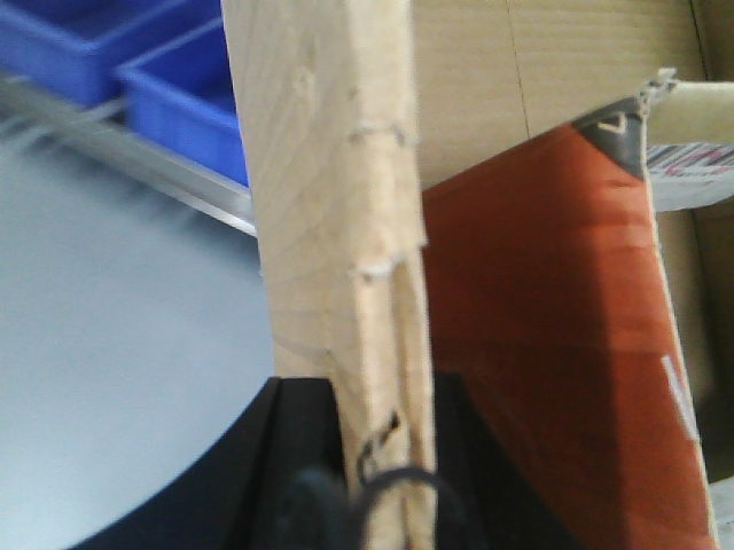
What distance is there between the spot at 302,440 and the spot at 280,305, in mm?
Just about 83 millimeters.
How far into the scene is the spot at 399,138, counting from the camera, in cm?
That's 7.4 centimeters.
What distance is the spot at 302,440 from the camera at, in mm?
The spot at 302,440 sits about 86 millimeters away.
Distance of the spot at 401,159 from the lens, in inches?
Roughly 2.9 inches from the viewpoint.
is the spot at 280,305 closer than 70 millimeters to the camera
nope
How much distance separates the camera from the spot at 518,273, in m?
That's 0.165 meters.
